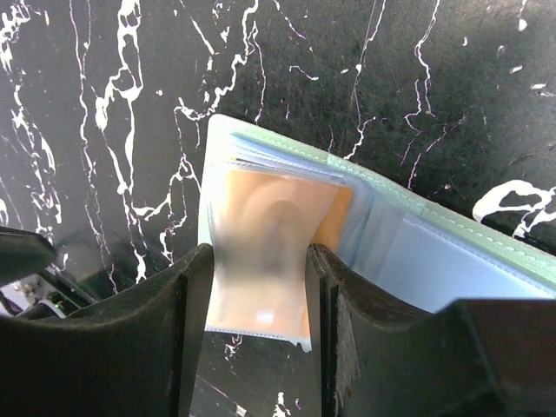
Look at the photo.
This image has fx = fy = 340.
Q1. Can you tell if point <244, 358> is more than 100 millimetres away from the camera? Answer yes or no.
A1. Yes

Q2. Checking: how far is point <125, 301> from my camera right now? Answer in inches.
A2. 3.2 inches

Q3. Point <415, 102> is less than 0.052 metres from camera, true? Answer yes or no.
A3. No

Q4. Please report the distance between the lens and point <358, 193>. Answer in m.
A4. 0.134 metres

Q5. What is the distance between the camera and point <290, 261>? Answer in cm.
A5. 14.9 centimetres

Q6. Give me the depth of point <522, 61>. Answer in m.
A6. 0.097 metres

